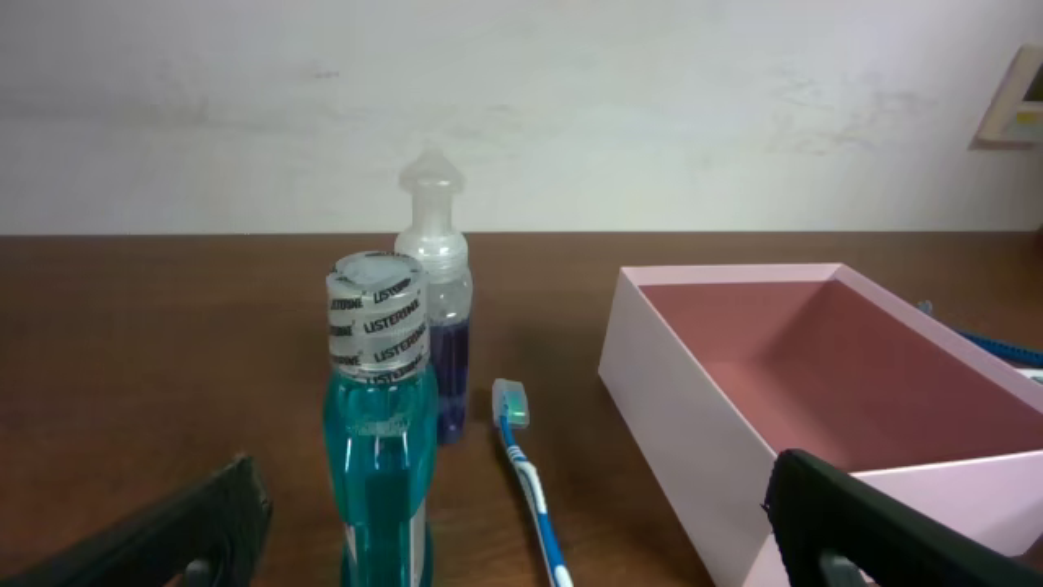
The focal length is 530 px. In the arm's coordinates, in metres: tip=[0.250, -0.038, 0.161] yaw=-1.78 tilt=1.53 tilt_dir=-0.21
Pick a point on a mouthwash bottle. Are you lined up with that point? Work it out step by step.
Mouthwash bottle: at (380, 441)
Where the gripper would land, going straight down: below the picture
Gap right in the picture ≈ -0.039 m
Gap up in the picture ≈ 0.053 m
Picture right, in the arm's axes = (cos(yaw), sin(yaw)) = (cos(-1.78), sin(-1.78)) = (-0.208, -0.978)
Picture up, in the arm's axes = (-sin(yaw), cos(yaw)) = (0.978, -0.208)
Move = gap right × picture right + gap up × picture up = -0.039 × (-0.208, -0.978) + 0.053 × (0.978, -0.208) = (0.060, 0.027) m
Goal = tip + move = (0.250, -0.038) + (0.060, 0.027) = (0.310, -0.011) m
Distance to move = √(0.060² + 0.027²) = 0.066 m
Lined up (within 0.02 m)? 0.066 ≥ 0.02, so no
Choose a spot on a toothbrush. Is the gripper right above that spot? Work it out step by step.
Toothbrush: at (530, 480)
Where the gripper would land, going straight down: below the picture
Gap right in the picture ≈ 0.020 m
Gap up in the picture ≈ 0.150 m
Picture right, in the arm's axes = (cos(yaw), sin(yaw)) = (cos(-1.78), sin(-1.78)) = (-0.208, -0.978)
Picture up, in the arm's axes = (-sin(yaw), cos(yaw)) = (0.978, -0.208)
Move = gap right × picture right + gap up × picture up = 0.020 × (-0.208, -0.978) + 0.150 × (0.978, -0.208) = (0.143, -0.051) m
Goal = tip + move = (0.250, -0.038) + (0.143, -0.051) = (0.393, -0.089) m
Distance to move = √(0.143² + (-0.051)²) = 0.152 m
Lined up (within 0.02 m)? 0.152 ≥ 0.02, so no
